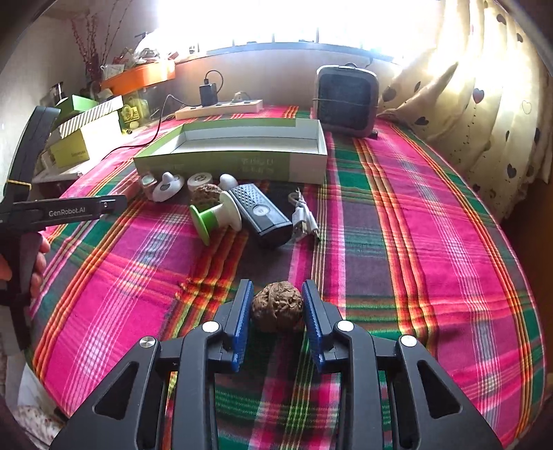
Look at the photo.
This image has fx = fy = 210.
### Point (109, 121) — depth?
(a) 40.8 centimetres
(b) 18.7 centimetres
a

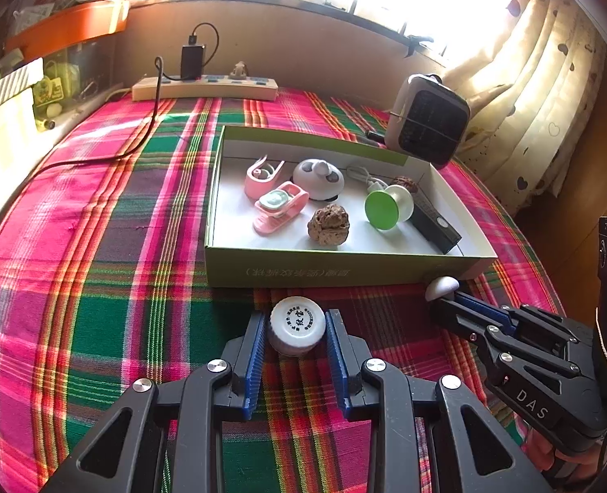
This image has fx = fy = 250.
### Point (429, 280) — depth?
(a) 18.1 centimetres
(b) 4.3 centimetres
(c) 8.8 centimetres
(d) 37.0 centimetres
a

